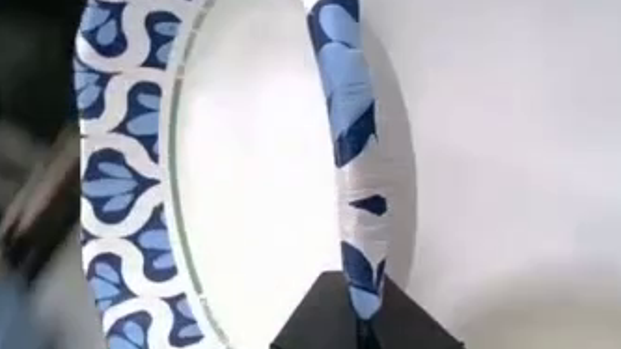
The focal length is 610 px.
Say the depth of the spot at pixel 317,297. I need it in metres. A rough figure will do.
Around 0.09 m
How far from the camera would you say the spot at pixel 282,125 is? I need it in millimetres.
Around 173 mm
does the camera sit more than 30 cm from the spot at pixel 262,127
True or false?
False
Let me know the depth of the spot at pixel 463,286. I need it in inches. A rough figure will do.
Around 16 in
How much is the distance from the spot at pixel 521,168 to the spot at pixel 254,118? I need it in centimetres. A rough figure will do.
Around 29 cm
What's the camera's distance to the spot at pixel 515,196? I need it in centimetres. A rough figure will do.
Around 41 cm
